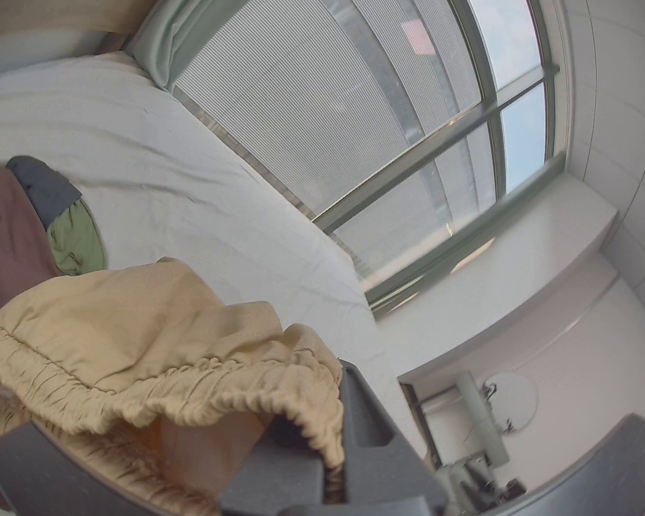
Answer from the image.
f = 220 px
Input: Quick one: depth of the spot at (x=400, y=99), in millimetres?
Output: The spot at (x=400, y=99) is at a depth of 1136 millimetres.
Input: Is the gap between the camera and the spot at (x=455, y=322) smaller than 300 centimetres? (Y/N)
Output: Y
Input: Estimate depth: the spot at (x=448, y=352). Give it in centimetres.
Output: In this image, the depth of the spot at (x=448, y=352) is roughly 171.9 centimetres.
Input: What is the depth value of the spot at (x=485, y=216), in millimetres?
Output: The estimated depth of the spot at (x=485, y=216) from the camera is 1765 millimetres.
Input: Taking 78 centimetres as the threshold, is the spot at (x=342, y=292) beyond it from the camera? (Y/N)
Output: Y
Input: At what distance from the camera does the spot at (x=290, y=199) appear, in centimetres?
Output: The camera sees the spot at (x=290, y=199) at a depth of 147.6 centimetres.
